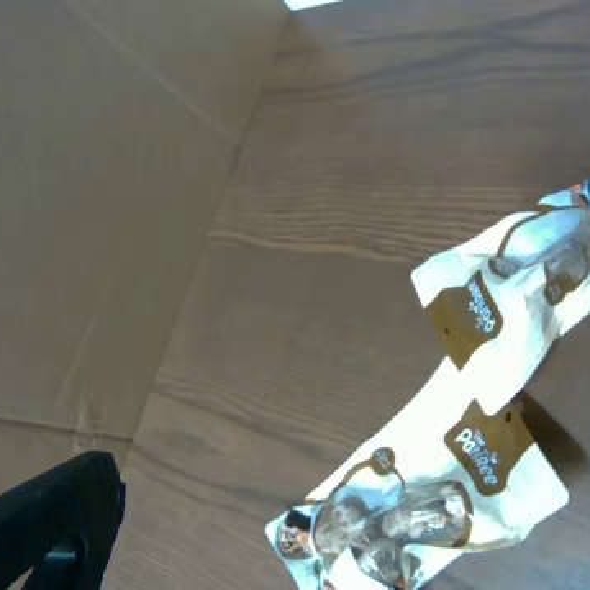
Report the depth value at the beige snack packet at x=582, y=253. In metres, please. Just the number. -> 0.397
The beige snack packet at x=582, y=253: left or right of the hand? -> right
